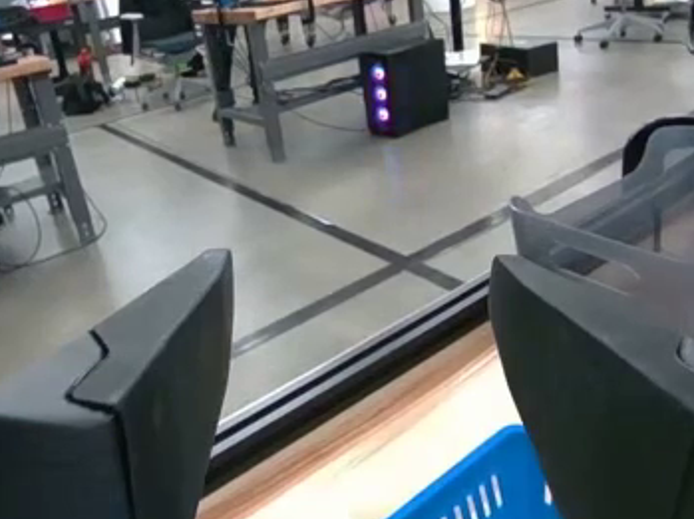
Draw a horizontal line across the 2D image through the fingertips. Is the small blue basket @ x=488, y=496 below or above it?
In the 2D image, the small blue basket @ x=488, y=496 is below the fingertips.
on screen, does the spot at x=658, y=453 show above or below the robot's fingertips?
The spot at x=658, y=453 appears below the robot's fingertips in the frame.
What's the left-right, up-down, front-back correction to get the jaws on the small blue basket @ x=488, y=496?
That's 59 mm right, 139 mm down and 90 mm forward.
